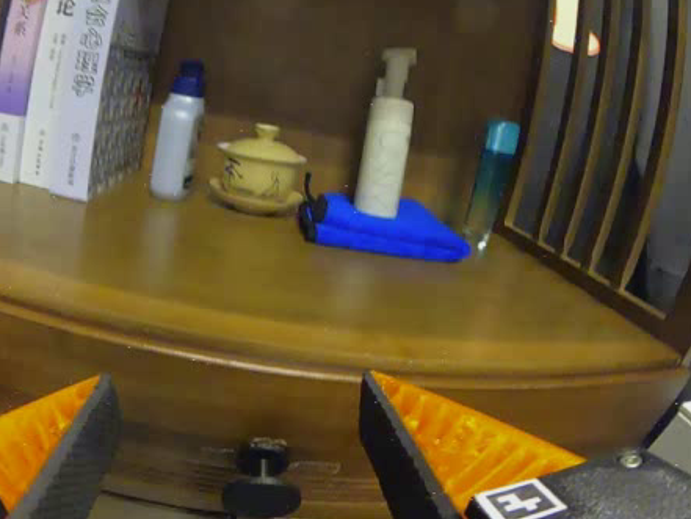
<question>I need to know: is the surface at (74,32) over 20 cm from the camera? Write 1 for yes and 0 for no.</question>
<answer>1</answer>
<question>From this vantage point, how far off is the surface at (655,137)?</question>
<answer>approx. 34.3 cm</answer>
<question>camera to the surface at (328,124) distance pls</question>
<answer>approx. 53.8 cm</answer>
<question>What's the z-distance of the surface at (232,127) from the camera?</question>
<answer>approx. 52.3 cm</answer>
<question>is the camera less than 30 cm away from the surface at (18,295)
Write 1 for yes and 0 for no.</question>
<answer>1</answer>
